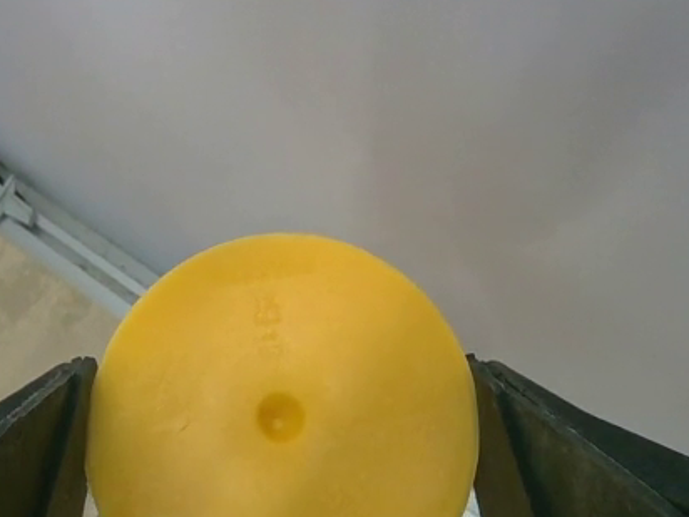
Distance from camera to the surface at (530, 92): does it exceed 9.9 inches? No
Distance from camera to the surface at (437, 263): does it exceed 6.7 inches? Yes
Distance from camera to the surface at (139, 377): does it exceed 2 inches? Yes
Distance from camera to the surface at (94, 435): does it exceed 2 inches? Yes
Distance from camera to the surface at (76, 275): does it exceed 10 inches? Yes
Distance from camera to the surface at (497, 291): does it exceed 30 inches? No
